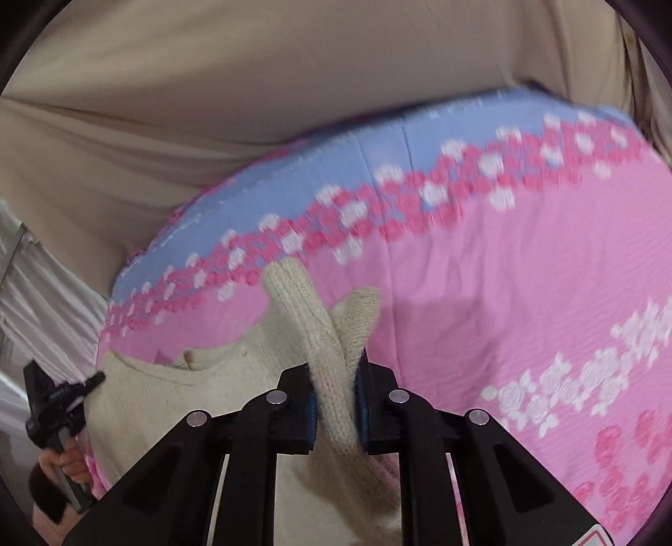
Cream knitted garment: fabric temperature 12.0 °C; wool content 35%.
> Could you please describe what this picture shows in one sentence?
A black gripper holds up part of a cream knitted garment over a pink and blue floral fabric, while another black gripper with a hand on it is visible at the left.
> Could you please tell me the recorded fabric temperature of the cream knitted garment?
12.0 °C
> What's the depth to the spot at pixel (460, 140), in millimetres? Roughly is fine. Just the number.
299
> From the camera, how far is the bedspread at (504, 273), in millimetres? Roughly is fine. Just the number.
210
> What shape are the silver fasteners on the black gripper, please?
The silver fasteners look round.
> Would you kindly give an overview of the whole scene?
A cream knitted garment lies on a pink fabric with a blue section and bands of pink and white flowers. A black gripper in the foreground pinches up a fold of the garment, and a hand holds a second black device at the left. Plain beige fabric fills the background at the top.
